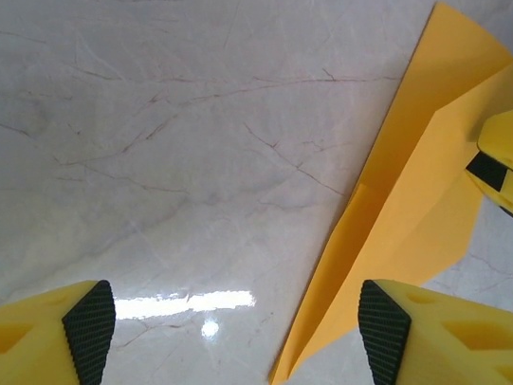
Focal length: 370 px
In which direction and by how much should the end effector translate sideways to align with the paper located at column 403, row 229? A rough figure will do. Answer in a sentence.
Measured left/right from the fingertips, the paper located at column 403, row 229 sits 8 cm right.

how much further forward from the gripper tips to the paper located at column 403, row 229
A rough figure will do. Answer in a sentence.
Along where the gripper points, the separation between its tips and the paper located at column 403, row 229 is 8 cm.

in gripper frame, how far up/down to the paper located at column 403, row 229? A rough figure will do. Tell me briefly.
It's 4 cm down.

